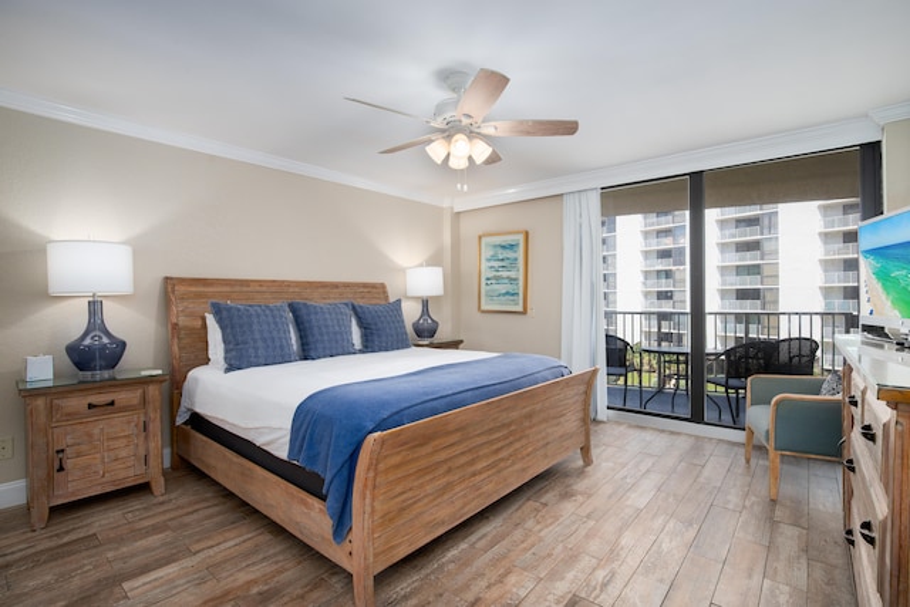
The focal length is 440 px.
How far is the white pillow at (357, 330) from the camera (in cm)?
383.6
